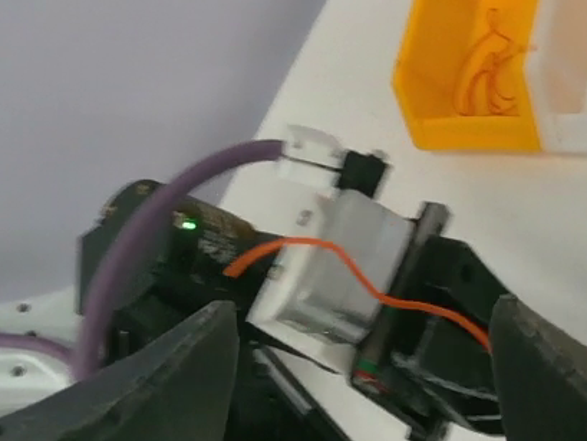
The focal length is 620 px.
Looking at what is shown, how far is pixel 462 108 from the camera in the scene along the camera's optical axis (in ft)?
1.766

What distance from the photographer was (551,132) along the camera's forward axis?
0.426m

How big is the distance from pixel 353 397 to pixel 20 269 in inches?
17.15

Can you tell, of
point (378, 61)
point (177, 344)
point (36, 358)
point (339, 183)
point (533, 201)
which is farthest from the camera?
point (378, 61)

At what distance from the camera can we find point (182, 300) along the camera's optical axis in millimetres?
252

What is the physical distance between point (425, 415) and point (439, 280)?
7.8cm

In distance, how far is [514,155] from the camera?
1.611 feet

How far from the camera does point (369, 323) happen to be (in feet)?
0.731

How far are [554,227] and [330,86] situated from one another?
0.329 m

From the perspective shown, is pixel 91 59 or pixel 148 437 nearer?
pixel 148 437

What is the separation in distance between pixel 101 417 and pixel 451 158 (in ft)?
1.615

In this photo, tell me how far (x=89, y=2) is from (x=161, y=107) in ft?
0.443

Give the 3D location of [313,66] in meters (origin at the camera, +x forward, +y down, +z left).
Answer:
(0.725, -0.178, -0.026)

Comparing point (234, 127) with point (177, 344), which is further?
point (234, 127)

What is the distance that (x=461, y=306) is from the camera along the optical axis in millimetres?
228

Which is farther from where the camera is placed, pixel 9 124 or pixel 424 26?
pixel 9 124

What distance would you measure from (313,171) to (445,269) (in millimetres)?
67

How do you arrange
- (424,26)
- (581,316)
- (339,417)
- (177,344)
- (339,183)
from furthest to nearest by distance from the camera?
1. (339,417)
2. (424,26)
3. (581,316)
4. (339,183)
5. (177,344)

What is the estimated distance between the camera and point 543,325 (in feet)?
0.368

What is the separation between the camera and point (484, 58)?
537mm

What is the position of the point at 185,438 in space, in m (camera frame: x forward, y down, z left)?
(0.109, 0.038, 0.018)

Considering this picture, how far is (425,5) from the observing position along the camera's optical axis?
1.667 feet

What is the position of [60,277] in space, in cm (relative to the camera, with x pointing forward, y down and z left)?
(78.7, 7.0, 27.8)
